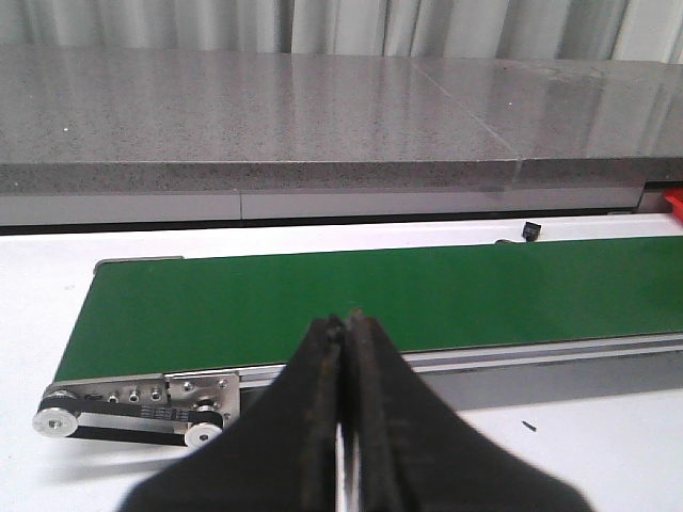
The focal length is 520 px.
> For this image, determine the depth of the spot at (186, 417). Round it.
37 cm
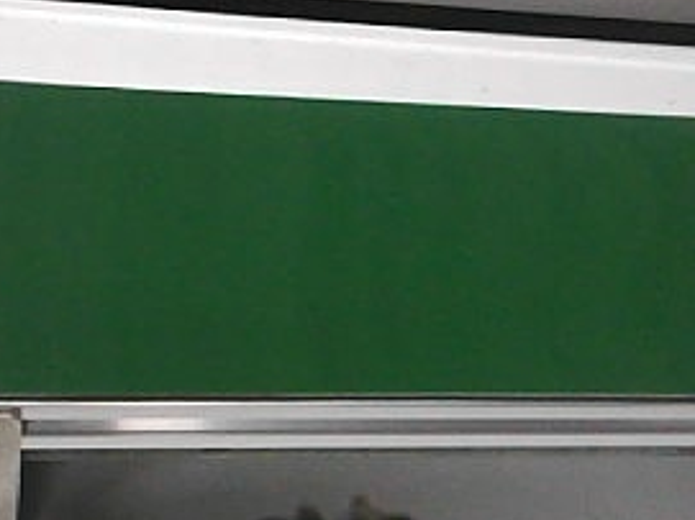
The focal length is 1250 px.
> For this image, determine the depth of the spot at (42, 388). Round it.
34 cm
